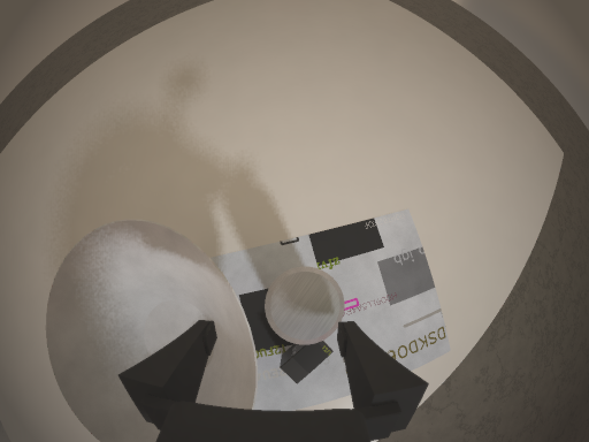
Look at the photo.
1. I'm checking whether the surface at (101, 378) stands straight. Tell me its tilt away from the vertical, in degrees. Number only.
30
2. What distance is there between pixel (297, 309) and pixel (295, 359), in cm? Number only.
8.9
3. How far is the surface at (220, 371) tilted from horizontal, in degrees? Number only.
59
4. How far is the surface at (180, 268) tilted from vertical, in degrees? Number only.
30
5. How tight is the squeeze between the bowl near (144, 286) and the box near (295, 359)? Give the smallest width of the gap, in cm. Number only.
3.9
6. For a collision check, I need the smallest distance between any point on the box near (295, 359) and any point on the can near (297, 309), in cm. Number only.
0.6
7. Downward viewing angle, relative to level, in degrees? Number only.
71
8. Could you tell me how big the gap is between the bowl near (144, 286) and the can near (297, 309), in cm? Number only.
1.5
